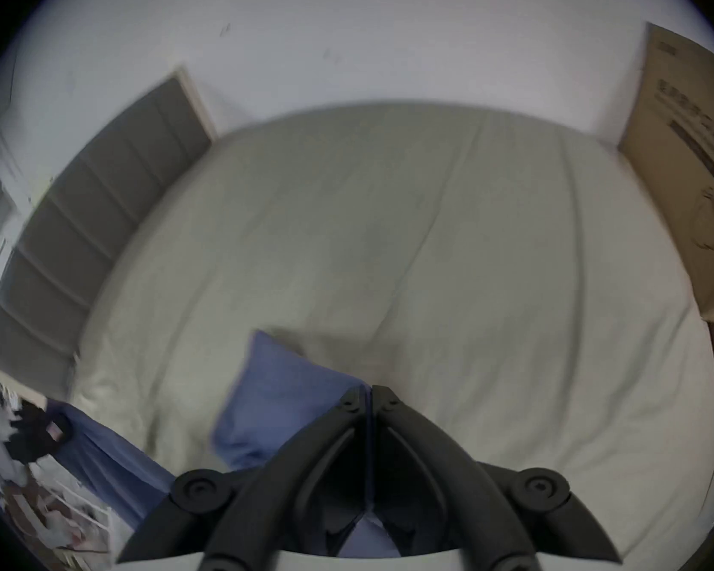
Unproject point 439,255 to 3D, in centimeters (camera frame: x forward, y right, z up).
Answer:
(28.7, 10.2, 3.7)

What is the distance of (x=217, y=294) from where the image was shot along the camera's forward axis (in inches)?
13.05

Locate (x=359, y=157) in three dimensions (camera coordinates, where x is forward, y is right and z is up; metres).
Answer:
(0.435, 0.004, 0.251)

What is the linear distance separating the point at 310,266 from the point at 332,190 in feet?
0.515

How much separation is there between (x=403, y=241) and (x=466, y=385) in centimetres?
19.1

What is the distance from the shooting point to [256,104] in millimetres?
678

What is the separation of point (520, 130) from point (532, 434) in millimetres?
634

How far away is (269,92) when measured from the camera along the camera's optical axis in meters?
0.632

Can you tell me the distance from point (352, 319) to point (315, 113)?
71.8cm

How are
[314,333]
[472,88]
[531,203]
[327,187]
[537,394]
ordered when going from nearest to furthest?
[537,394] → [314,333] → [531,203] → [327,187] → [472,88]

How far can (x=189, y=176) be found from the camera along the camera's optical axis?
65.9cm

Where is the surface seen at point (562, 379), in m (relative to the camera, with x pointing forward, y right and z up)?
(0.180, 0.214, -0.098)

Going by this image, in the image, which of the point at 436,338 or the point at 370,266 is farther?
the point at 370,266

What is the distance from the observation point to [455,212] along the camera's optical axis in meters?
0.318

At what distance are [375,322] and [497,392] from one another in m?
0.149

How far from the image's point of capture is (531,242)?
269 millimetres

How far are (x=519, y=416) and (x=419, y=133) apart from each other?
21.19 inches

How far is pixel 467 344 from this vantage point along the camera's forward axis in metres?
0.227

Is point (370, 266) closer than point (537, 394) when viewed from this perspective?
No

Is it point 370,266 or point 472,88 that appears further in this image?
point 472,88

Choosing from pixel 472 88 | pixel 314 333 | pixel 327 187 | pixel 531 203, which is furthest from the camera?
pixel 472 88

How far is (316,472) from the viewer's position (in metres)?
0.054

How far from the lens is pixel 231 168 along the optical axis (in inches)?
22.07
